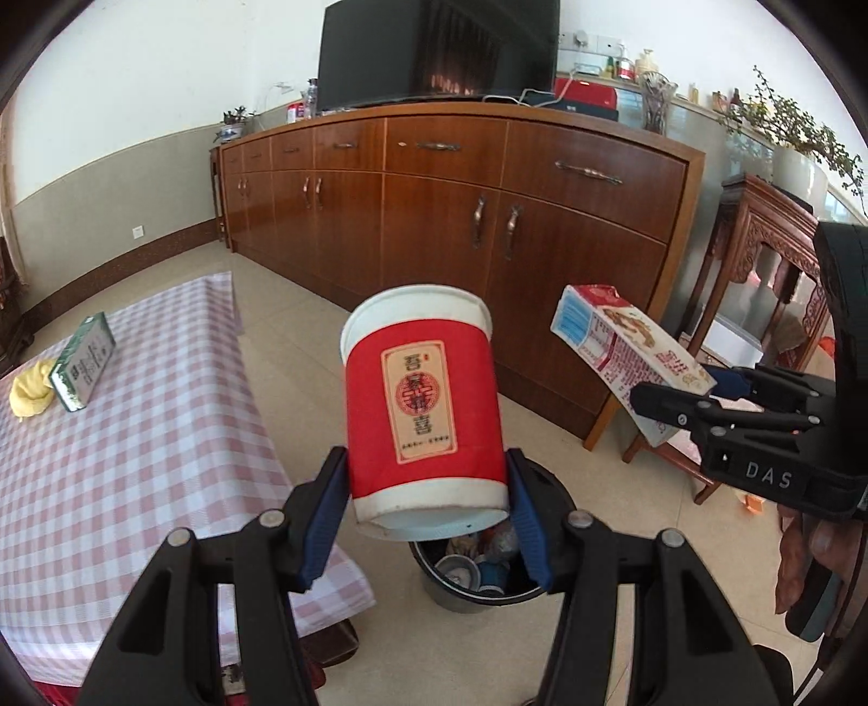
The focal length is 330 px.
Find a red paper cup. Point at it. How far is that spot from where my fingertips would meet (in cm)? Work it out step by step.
Where the fingertips would meet: pixel (422, 457), depth: about 13.1 cm
Red paper cup: pixel (423, 417), depth: about 10.0 cm
Forward = object depth - fingertip depth = 10.0 - 13.1 = -3.1 cm
Right of the fingertips: about 0.0 cm
Down from the fingertips: about -2.1 cm
Straight-line distance = sqrt(forward^2 + right^2 + down^2) = sqrt((-3.1)^2 + 0.0^2 + (-2.1)^2) = 3.7 cm
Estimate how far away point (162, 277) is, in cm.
162.9
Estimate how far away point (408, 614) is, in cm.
48.4
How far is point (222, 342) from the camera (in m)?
0.340
